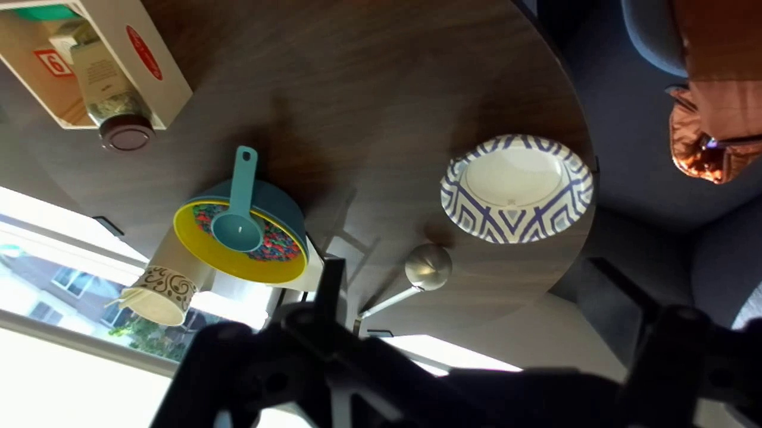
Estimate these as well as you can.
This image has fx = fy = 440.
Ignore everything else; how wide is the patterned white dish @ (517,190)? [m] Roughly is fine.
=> 0.15
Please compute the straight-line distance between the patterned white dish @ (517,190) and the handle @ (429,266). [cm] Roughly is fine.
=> 16
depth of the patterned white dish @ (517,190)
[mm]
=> 484
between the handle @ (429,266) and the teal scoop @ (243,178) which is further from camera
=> handle
